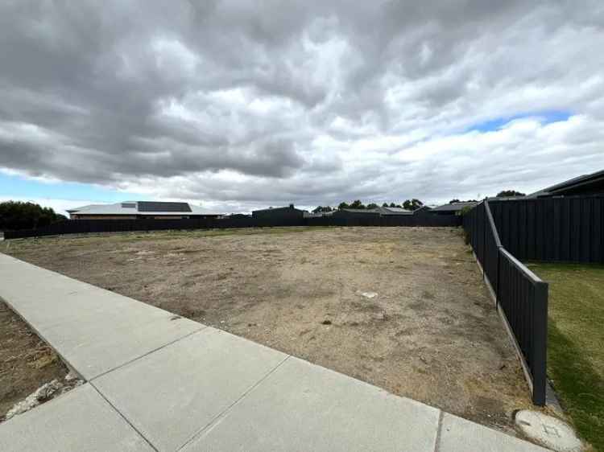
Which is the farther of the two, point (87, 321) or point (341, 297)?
point (341, 297)

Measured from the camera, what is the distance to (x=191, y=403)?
2.38 m

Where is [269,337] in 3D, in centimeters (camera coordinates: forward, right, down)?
(366, -44, 149)

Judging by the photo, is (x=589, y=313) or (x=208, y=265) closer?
(x=589, y=313)

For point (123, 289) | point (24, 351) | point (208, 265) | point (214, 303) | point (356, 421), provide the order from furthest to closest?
point (208, 265), point (123, 289), point (214, 303), point (24, 351), point (356, 421)

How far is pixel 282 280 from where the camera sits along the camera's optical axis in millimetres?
6852

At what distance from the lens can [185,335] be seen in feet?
12.1

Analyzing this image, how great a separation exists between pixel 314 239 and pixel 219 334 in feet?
51.4

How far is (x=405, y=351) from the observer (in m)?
3.27

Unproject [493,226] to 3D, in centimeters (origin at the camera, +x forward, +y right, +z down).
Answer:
(523, 365, 1)

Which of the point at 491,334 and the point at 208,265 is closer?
the point at 491,334

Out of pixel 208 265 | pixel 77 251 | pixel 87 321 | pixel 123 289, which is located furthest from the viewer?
pixel 77 251

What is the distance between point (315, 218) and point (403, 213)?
31.9 m

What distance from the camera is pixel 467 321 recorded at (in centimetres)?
415

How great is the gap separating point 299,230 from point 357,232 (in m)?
8.45

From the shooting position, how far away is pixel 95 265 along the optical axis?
9.73 m

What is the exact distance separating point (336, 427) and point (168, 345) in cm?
234

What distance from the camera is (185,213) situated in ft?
205

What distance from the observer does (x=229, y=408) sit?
7.54 ft

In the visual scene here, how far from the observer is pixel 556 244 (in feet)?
26.2

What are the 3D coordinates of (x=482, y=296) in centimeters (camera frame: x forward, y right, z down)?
(531, 350, 136)

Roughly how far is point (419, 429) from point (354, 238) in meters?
18.0

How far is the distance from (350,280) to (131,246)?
14456 mm
